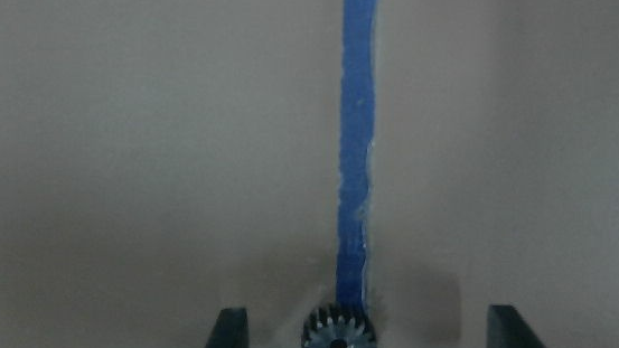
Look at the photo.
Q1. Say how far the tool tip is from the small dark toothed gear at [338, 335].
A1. 0.5in

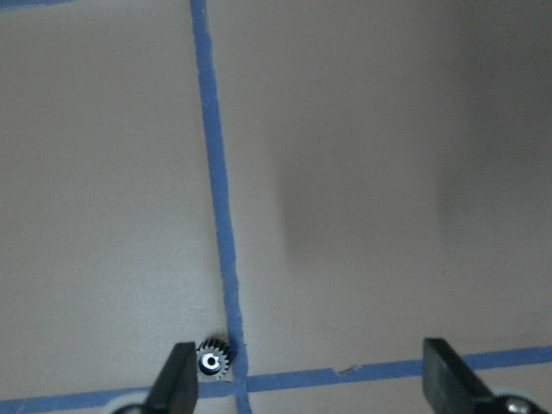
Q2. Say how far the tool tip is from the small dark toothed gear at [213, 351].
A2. 3.6in

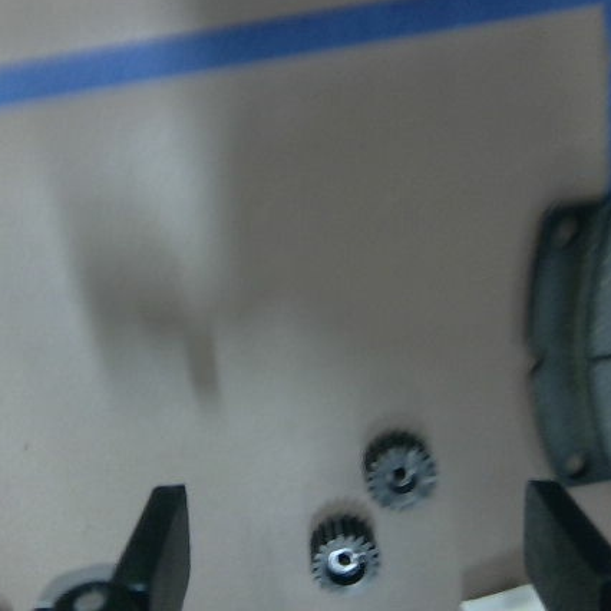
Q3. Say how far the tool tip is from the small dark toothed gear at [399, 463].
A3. 1.7in

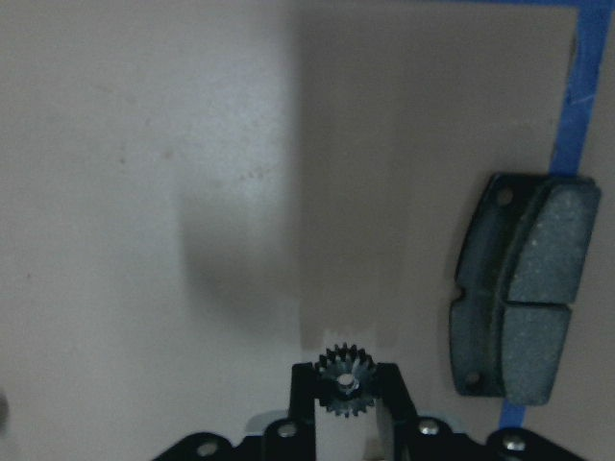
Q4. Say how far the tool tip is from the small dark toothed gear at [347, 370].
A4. 0.6in

